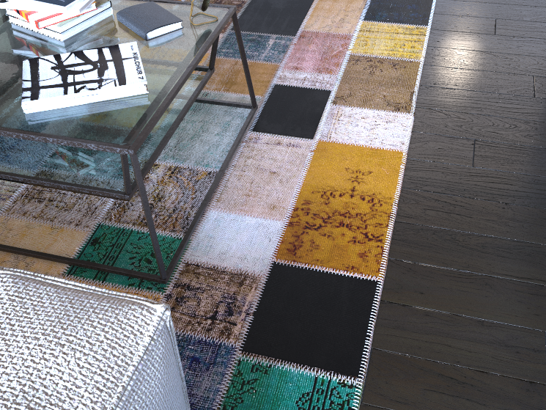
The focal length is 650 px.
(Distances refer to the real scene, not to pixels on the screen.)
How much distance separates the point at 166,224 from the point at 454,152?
3.07 feet

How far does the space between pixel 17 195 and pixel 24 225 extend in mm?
149

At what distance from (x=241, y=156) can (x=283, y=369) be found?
0.81 meters

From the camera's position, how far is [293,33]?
107 inches

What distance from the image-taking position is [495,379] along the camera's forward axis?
146 cm

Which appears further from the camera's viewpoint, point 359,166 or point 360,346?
point 359,166

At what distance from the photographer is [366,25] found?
9.01 feet

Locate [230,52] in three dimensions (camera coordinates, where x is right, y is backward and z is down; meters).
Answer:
(-0.17, -2.60, -0.61)

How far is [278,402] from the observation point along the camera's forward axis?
1408mm

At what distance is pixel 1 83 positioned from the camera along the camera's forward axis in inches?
66.1

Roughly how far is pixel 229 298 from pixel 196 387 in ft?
0.88

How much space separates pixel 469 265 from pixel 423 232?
0.52ft

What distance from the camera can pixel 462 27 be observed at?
273cm

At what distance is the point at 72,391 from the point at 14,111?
3.49 feet

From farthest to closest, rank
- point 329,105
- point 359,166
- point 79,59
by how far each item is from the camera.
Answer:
point 329,105 → point 359,166 → point 79,59

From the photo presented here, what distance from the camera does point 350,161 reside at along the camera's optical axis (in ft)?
6.71

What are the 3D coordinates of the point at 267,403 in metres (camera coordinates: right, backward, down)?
(-0.01, -1.41, 0.43)

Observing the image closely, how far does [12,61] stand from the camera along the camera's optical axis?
5.81ft

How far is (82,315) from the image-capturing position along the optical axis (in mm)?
775

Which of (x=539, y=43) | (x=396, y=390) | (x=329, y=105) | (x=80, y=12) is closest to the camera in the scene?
(x=396, y=390)

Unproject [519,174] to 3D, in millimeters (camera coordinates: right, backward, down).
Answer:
(740, -1994, -90)

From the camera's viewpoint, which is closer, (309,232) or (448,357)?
(448,357)

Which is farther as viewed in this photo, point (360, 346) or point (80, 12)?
point (80, 12)
